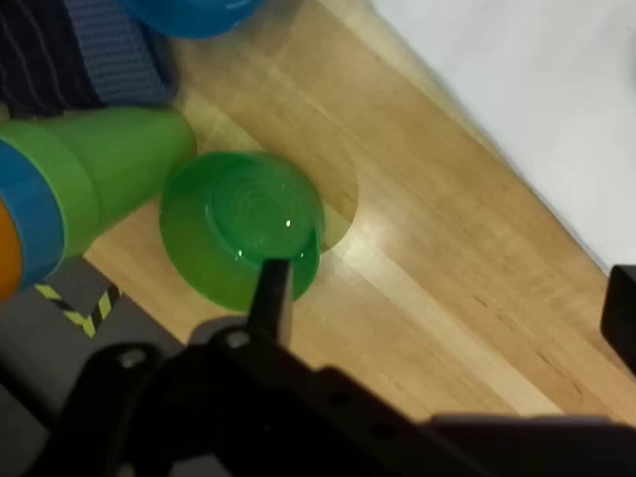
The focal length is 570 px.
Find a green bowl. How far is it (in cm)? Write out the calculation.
Position in the image: (243, 216)
Edges: (242, 153), (242, 311)
Size in pixels = 311 - 153 = 158 px
Physical size ≈ 11.5 cm
Depth = focal length · physical size / size in pixels = 570 · 11.5 / 158 = 41.5 cm
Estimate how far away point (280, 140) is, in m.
0.41
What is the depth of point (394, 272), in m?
0.42
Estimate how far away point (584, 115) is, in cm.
34.1
